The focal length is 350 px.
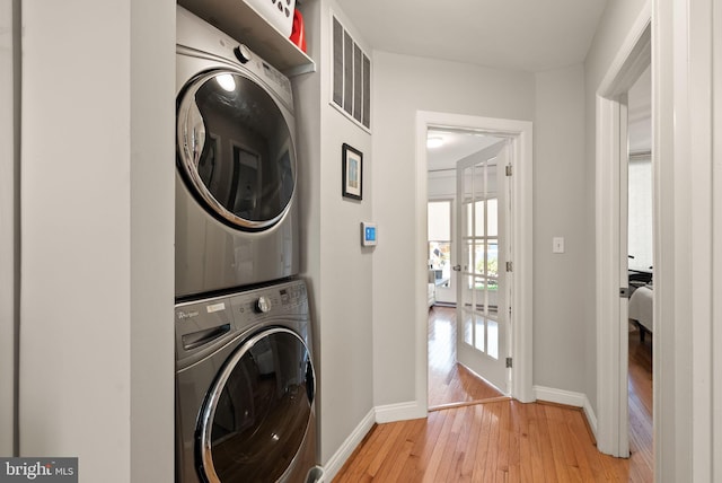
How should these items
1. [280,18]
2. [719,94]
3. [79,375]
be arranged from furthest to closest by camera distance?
[280,18] → [719,94] → [79,375]

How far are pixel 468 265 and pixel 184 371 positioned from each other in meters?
2.73

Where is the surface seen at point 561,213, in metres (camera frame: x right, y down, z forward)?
(1.44, -0.20, 2.53)

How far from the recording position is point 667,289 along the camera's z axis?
1.13 m

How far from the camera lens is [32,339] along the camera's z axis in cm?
81

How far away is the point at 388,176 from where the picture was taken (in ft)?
7.76

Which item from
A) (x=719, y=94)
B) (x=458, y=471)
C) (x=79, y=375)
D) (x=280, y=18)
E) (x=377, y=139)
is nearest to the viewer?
(x=79, y=375)

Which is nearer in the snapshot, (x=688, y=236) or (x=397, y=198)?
(x=688, y=236)

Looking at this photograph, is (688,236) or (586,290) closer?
(688,236)

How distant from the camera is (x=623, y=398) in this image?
1.91m

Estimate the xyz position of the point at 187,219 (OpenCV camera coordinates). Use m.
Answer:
(-0.45, -0.06, 0.92)

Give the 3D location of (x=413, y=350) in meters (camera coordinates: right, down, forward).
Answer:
(0.36, 0.74, 2.40)

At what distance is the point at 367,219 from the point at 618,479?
6.14 ft

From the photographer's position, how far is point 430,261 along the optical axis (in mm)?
6973

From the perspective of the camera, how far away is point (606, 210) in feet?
6.44

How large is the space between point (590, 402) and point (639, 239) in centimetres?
428

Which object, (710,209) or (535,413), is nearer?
(710,209)

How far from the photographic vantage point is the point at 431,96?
245 cm

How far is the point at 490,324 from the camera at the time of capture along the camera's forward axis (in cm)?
290

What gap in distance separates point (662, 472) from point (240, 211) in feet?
5.42

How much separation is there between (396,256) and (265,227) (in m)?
1.29

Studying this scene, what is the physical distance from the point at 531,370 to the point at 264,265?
2256 mm

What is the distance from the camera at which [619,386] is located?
192 cm
